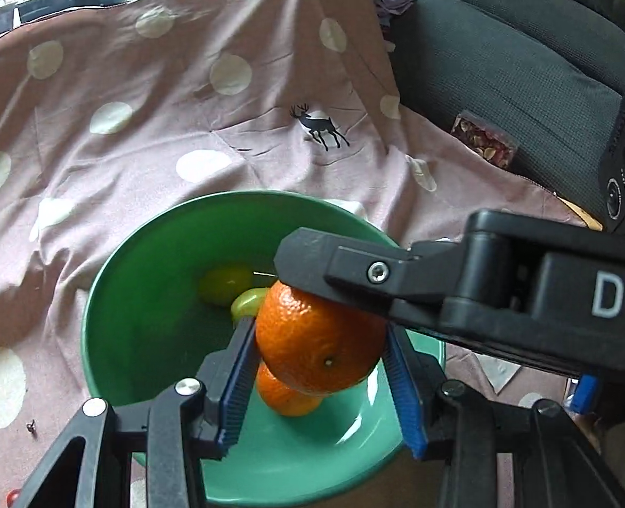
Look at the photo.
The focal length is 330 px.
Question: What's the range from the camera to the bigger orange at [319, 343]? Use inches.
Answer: 3.7 in

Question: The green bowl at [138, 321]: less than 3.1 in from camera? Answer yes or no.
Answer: No

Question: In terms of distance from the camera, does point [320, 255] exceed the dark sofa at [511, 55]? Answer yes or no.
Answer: No

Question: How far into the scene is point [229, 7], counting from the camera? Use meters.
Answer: 0.429 m

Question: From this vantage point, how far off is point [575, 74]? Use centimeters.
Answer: 43.3 cm

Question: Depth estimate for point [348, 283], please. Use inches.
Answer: 3.1 in

